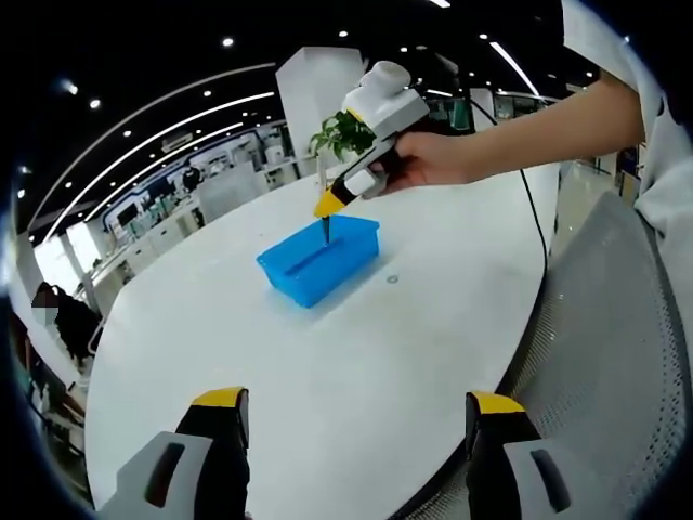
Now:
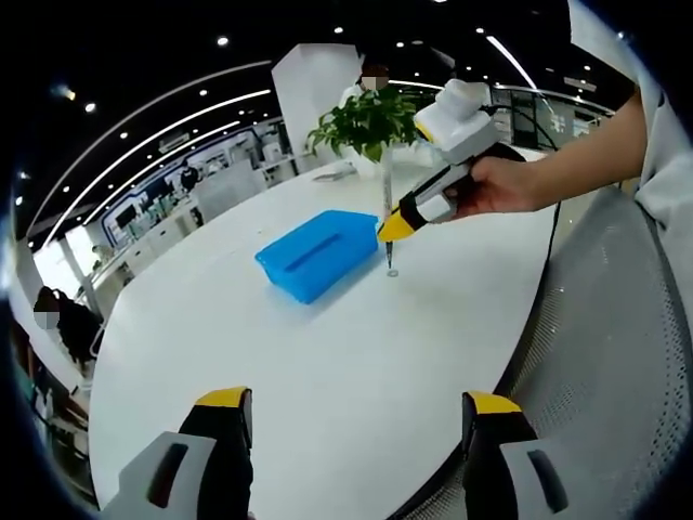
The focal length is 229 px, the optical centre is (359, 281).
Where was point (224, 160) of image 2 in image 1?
[227, 162]
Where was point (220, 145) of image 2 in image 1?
[223, 146]
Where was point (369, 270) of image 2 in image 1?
[370, 275]
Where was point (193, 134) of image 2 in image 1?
[196, 135]
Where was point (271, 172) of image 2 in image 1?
[273, 175]
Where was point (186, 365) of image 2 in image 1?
[185, 366]
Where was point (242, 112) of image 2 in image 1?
[245, 113]
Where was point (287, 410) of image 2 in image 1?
[286, 412]
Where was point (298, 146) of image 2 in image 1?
[300, 149]
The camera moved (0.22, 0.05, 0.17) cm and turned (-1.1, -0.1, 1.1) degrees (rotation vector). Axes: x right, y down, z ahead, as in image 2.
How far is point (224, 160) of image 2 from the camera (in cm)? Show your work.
Match in image 1: (227, 162)
Lens distortion: too large to triangulate
Depth ≈ 397.4 cm
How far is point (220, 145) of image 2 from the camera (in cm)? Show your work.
Match in image 1: (223, 146)
Lens distortion: too large to triangulate
Depth ≈ 377.2 cm
